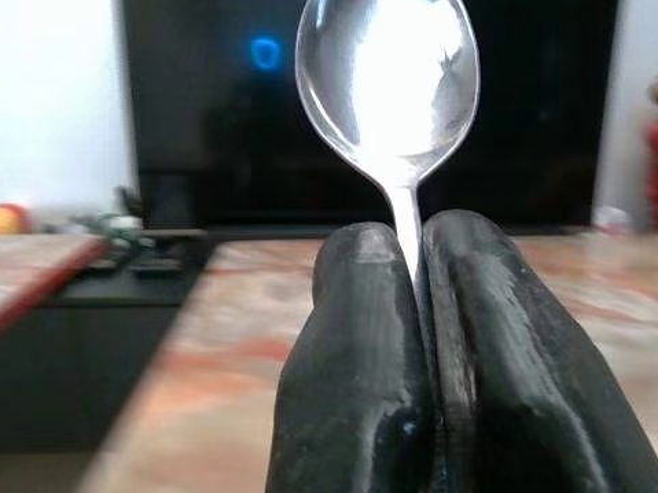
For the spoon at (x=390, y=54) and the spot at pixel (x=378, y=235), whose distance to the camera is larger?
spoon at (x=390, y=54)
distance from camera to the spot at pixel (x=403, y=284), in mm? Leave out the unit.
74
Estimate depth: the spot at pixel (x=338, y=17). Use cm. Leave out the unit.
11.8
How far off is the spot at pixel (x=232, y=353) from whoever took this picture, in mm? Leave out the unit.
512
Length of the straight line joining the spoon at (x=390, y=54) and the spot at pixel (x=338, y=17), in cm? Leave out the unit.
1.4
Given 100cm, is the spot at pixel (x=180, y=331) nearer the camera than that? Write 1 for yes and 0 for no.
1
